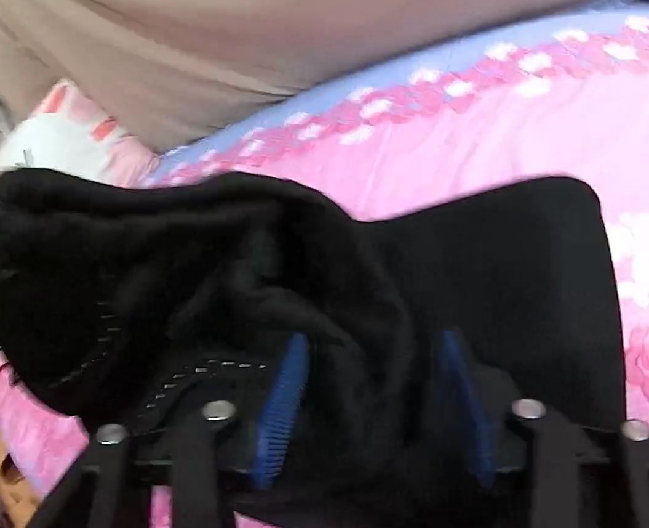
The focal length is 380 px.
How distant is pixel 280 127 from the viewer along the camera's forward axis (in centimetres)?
54.3

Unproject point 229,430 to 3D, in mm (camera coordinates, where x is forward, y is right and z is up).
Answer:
(77, -22, -37)

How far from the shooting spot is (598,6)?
1.132 ft

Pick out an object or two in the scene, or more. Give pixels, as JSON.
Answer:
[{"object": "pants", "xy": [497, 270]}]

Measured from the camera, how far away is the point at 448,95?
1.208 feet

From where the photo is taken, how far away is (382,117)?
403mm

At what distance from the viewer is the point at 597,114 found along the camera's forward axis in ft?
0.770

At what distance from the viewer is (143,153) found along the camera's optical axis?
2.691 feet

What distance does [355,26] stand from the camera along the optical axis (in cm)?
47.3

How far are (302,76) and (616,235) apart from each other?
1.814ft

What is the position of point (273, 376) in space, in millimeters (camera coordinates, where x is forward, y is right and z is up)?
(97, -14, -29)

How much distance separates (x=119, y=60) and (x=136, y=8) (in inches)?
6.09

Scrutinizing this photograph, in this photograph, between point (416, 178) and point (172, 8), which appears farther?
point (172, 8)

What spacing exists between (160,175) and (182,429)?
0.760 m

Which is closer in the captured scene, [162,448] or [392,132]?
[162,448]

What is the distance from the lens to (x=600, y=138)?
0.713 ft

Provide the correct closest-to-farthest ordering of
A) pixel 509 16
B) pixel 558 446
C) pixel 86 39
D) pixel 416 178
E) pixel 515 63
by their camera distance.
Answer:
pixel 558 446
pixel 416 178
pixel 515 63
pixel 509 16
pixel 86 39

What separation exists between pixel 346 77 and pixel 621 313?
557mm
